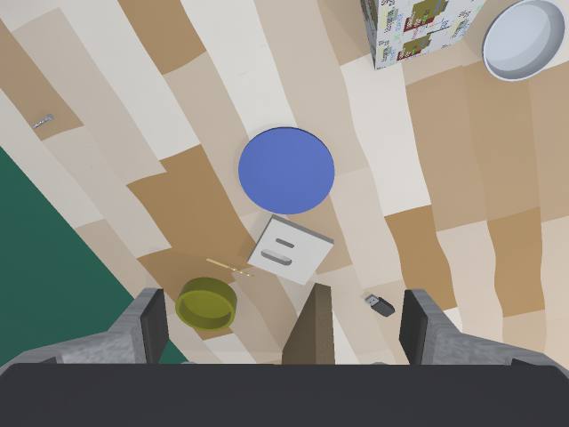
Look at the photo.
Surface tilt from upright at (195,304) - 90°
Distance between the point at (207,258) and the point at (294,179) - 149 millimetres
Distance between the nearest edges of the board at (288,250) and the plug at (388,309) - 78 millimetres
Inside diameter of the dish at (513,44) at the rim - 54 millimetres
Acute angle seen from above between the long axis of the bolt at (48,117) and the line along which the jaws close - 28°
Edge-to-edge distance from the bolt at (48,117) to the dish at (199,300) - 227 millimetres
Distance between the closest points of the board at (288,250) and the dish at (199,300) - 52 millimetres
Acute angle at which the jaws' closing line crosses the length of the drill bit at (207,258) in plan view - 25°
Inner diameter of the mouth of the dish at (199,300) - 65 millimetres
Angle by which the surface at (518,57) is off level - 0°
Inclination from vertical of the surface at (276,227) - 89°
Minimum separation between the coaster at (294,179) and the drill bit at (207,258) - 95 millimetres
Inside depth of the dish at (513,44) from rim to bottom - 12 millimetres
